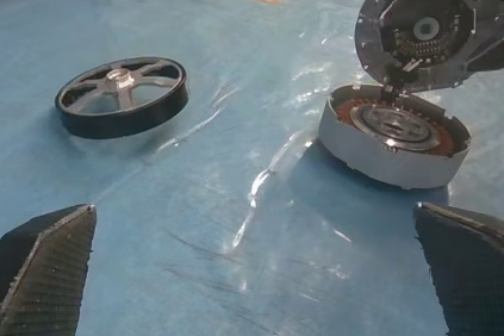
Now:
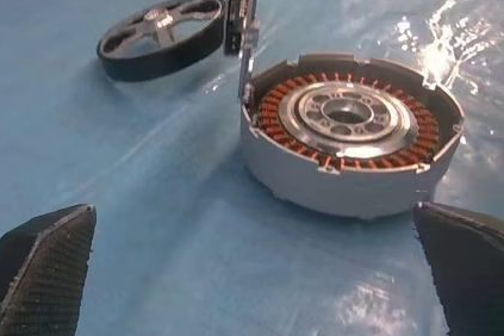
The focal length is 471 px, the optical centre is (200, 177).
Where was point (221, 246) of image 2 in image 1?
[165, 318]
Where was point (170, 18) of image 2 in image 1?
[132, 80]
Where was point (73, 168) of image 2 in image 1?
hidden
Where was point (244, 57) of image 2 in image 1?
moved
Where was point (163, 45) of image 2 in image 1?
[123, 107]
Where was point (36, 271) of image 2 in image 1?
on the gripper
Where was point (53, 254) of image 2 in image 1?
on the gripper
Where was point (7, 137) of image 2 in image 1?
out of view
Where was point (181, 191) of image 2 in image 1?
[130, 258]
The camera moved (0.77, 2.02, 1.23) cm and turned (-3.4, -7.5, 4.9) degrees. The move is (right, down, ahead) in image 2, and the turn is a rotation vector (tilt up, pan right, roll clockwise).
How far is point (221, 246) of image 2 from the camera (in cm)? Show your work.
Same point in image 1: (165, 318)
Lens distortion: small
Corrected for the turn = (165, 318) rotated by (3.4, 7.5, -4.9) degrees = (238, 288)
Shift in y = 288 - 246 = 42 px
Pixels from centre = 288 - 177 = 111 px
Depth = (focal length · move down - pixels from centre · move ahead) / shift = (471 · 2.02 - 111 · 1.23) / 42 = (951.42 - 136.53) / 42 = 814.89 / 42 = 19.4 cm
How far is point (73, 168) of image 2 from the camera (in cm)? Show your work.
Same point in image 1: hidden, so can't triangulate
Estimated depth ≈ 23.0 cm
